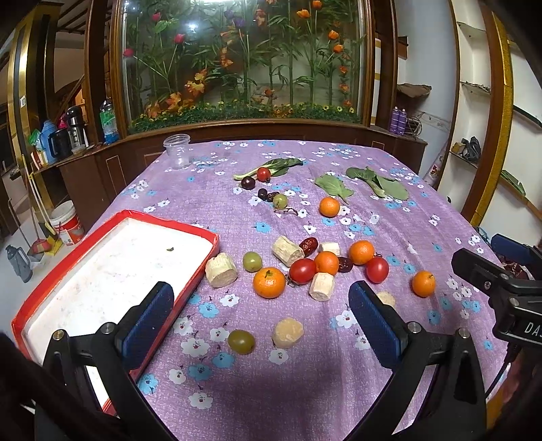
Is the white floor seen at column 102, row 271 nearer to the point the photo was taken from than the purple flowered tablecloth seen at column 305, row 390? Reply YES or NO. NO
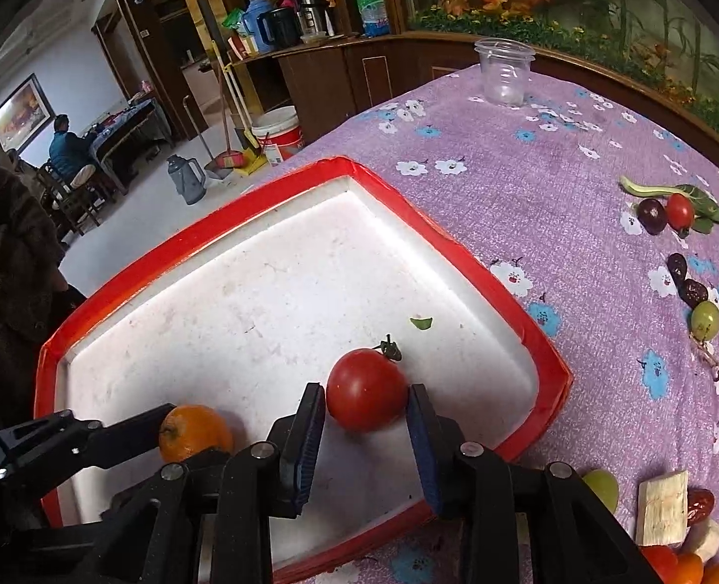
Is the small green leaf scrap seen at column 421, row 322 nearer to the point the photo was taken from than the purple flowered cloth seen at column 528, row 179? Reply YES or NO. YES
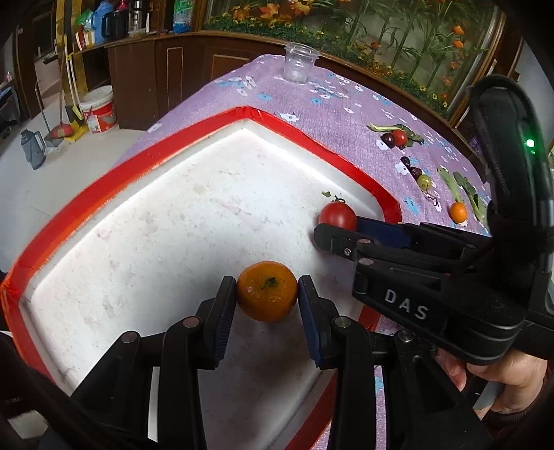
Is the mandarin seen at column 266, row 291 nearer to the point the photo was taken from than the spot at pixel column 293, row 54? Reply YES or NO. YES
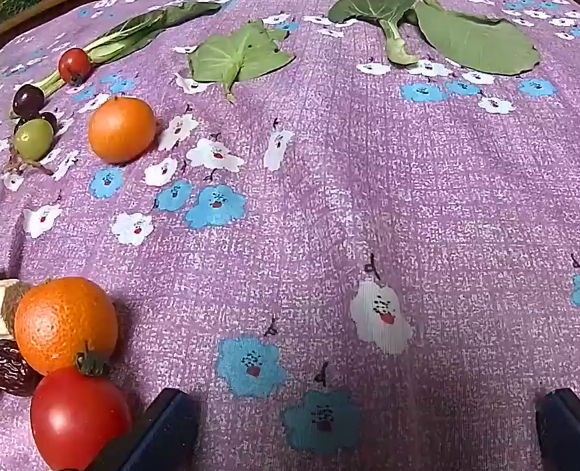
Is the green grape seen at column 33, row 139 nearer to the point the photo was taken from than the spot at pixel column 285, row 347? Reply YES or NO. NO
